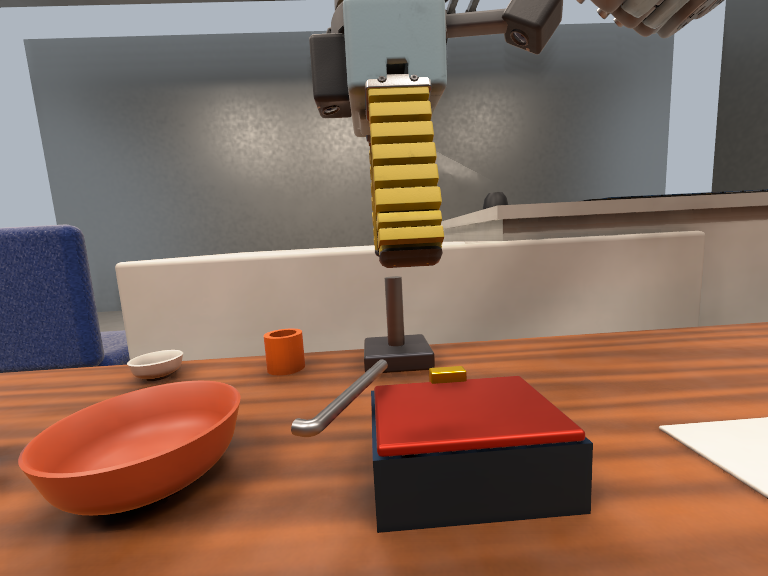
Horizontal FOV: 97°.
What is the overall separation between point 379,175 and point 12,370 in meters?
1.85

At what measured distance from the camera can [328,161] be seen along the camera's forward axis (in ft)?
18.55

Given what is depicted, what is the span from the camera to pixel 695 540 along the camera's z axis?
0.20 meters

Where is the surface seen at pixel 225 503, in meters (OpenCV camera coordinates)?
(-0.116, 0.158, 0.248)

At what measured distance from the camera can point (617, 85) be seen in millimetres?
5718

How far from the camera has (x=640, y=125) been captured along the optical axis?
5.82 metres

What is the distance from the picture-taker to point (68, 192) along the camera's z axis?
552.2 centimetres

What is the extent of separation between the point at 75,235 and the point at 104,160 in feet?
18.79

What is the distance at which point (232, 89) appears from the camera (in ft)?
17.84

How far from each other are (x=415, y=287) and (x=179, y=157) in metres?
6.25

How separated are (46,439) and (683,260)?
42.33 inches

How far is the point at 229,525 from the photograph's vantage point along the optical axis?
0.749ft

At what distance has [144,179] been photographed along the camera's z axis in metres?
5.55

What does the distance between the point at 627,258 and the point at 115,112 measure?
722.8cm

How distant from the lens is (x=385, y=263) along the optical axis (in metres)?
0.16

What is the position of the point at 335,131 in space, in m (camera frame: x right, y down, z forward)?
(-0.801, -2.586, 5.597)

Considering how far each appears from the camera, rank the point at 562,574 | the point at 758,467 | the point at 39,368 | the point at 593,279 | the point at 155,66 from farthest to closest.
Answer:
the point at 155,66 > the point at 39,368 > the point at 593,279 > the point at 758,467 > the point at 562,574

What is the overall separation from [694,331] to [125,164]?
7.14 meters

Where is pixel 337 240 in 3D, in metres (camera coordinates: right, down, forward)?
(-0.801, -0.818, 5.834)

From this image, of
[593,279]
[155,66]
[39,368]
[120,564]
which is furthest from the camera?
[155,66]

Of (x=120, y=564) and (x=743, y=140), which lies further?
(x=743, y=140)

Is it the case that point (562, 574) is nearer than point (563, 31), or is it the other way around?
point (562, 574)

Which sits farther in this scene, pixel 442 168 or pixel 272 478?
pixel 442 168
